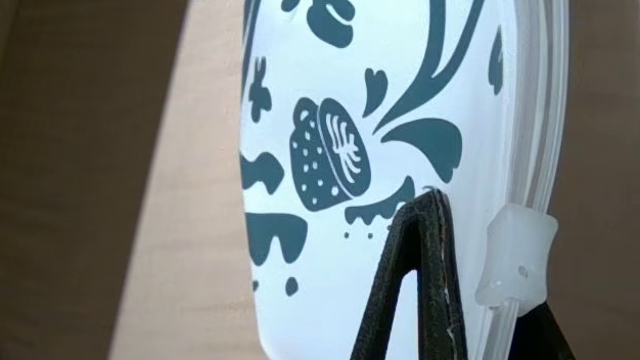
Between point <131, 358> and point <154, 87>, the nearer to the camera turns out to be point <131, 358>.
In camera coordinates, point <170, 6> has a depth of 30.3 centimetres.
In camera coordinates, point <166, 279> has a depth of 25.5 centimetres.
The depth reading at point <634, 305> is 15.4 centimetres.
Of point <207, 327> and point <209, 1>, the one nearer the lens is point <207, 327>.
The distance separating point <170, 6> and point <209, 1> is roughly 2.5 centimetres.
